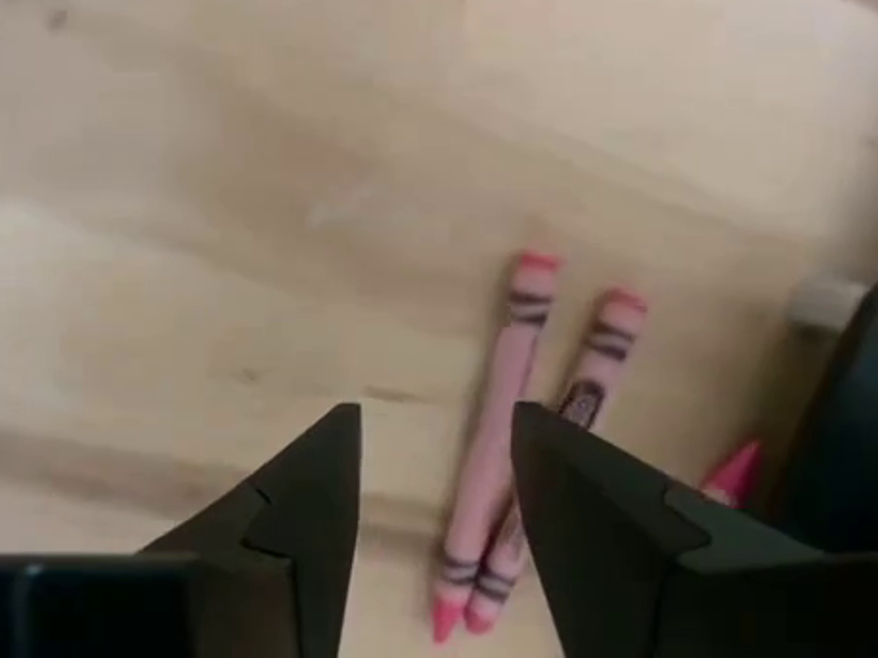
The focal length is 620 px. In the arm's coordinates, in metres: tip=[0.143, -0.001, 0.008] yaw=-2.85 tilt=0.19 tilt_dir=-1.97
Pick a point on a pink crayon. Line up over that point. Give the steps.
Pink crayon: at (735, 469)
Going straight down, the gripper lands at: (422, 384)
Offset right in the image ≈ 0.076 m
Offset up in the image ≈ -0.025 m
Image right, in the arm's axes = (cos(yaw), sin(yaw)) = (cos(-2.85), sin(-2.85)) = (-0.958, -0.287)
Image up, in the arm's axes = (-sin(yaw), cos(yaw)) = (0.287, -0.958)
Move = offset right × image right + offset up × image up = 0.076 × (-0.958, -0.287) + (-0.025) × (0.287, -0.958) = (-0.080, 0.002) m
New position = tip + move = (0.143, -0.001) + (-0.080, 0.002) = (0.063, 0.001) m
Length of the move = √((-0.080)² + 0.002²) = 0.080 m
Lined up already (within 0.02 m)? 0.080 ≥ 0.02, so no
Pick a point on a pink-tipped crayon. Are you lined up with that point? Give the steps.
Pink-tipped crayon: at (484, 494)
Going straight down, the gripper lands at: (422, 384)
Offset right in the image ≈ 0.014 m
Offset up in the image ≈ -0.025 m
Image right, in the arm's axes = (cos(yaw), sin(yaw)) = (cos(-2.85), sin(-2.85)) = (-0.958, -0.287)
Image up, in the arm's axes = (-sin(yaw), cos(yaw)) = (0.287, -0.958)
Move = offset right × image right + offset up × image up = 0.014 × (-0.958, -0.287) + (-0.025) × (0.287, -0.958) = (-0.021, 0.020) m
New position = tip + move = (0.143, -0.001) + (-0.021, 0.020) = (0.122, 0.019) m
Length of the move = √((-0.021)² + 0.020²) = 0.029 m
Lined up (within 0.02 m)? 0.029 ≥ 0.02, so no
